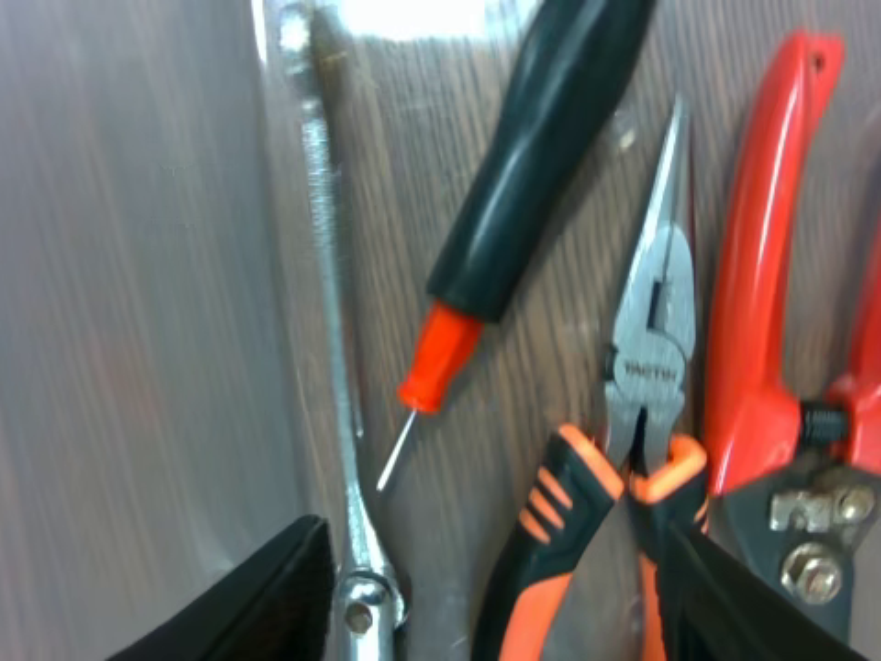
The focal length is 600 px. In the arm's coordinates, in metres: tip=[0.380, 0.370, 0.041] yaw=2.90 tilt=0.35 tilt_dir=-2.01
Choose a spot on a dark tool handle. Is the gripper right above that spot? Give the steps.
Dark tool handle: at (586, 33)
Where the gripper would land: (479, 456)
Offset right in the image ≈ 0.020 m
Offset up in the image ≈ 0.090 m
Image right, in the arm's axes = (cos(yaw), sin(yaw)) = (cos(2.90), sin(2.90)) = (-0.971, 0.239)
Image up, in the arm's axes = (-sin(yaw), cos(yaw)) = (-0.239, -0.971)
Move = offset right × image right + offset up × image up = 0.020 × (-0.971, 0.239) + 0.090 × (-0.239, -0.971) = (-0.041, -0.083) m
New position = tip + move = (0.380, 0.370) + (-0.041, -0.083) = (0.339, 0.287) m
Length of the move = √((-0.041)² + (-0.083)²) = 0.093 m
Lined up (within 0.02 m)? 0.093 ≥ 0.02, so no
